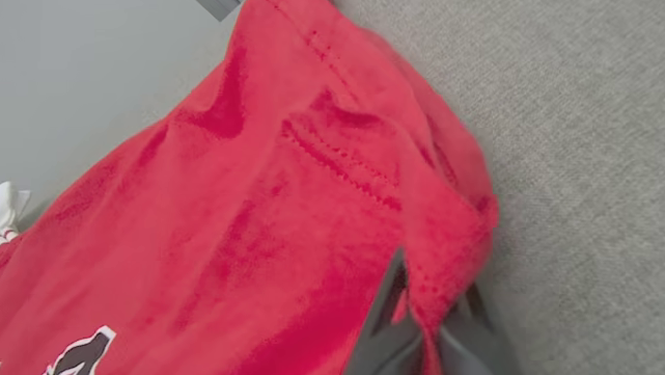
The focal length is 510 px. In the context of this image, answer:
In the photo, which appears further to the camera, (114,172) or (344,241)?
(114,172)

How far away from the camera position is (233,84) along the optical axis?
8.66 inches

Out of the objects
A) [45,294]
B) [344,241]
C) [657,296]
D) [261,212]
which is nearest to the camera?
[657,296]

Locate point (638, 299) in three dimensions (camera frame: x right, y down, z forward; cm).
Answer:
(5.9, 2.2, 9.0)

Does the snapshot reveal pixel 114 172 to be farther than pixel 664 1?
Yes

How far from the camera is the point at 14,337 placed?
0.803 feet

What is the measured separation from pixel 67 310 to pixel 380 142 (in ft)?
0.495

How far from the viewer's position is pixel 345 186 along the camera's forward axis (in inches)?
5.95

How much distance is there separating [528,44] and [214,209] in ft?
0.392

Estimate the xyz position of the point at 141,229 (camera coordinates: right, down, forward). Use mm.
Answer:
(-74, 17, 218)

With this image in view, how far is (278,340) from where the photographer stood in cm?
13.4

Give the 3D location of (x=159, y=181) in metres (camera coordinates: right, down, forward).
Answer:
(-0.070, -0.002, 0.226)

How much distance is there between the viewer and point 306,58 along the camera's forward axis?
18.8cm

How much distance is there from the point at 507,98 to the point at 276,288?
0.277 ft

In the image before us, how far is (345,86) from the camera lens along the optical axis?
16.6 centimetres

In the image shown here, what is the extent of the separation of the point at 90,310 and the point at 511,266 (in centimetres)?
16.4

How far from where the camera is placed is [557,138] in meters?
0.123

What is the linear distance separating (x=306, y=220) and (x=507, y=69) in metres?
0.074

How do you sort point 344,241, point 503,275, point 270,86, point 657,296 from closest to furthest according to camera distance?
point 657,296
point 503,275
point 344,241
point 270,86

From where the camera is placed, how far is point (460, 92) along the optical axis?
155mm

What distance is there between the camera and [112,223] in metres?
0.238

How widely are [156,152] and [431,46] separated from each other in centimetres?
13.3
